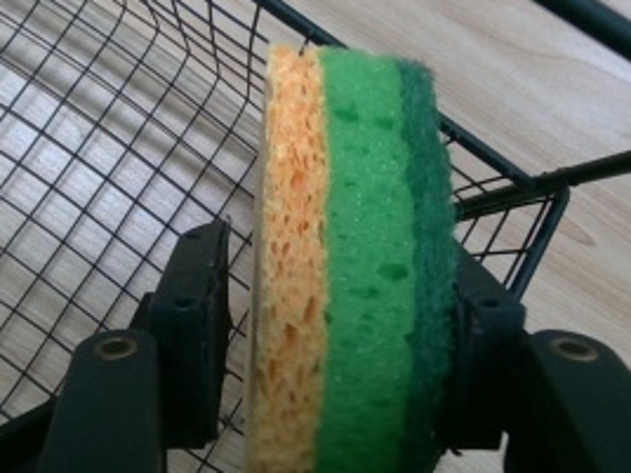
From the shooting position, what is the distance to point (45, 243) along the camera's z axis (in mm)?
158

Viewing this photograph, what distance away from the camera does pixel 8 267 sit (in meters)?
0.15

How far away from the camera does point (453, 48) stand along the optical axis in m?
0.20

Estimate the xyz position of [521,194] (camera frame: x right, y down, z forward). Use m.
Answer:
(0.045, -0.009, 0.117)

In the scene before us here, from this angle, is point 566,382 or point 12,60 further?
point 12,60

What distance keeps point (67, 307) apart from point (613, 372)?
14.6 cm

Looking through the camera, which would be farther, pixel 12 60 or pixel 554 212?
pixel 12 60

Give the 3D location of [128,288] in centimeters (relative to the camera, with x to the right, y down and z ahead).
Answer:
(-6.1, 1.7, 16.2)

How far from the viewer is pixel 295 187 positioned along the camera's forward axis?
0.07 m

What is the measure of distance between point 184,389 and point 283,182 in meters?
0.03

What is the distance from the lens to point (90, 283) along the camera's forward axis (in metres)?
0.16

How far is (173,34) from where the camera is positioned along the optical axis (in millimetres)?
176

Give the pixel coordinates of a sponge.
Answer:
[351, 302]

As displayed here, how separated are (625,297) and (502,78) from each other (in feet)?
0.31

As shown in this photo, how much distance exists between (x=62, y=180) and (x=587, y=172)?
0.484ft

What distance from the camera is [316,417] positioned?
0.222ft

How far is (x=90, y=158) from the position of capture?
0.539ft
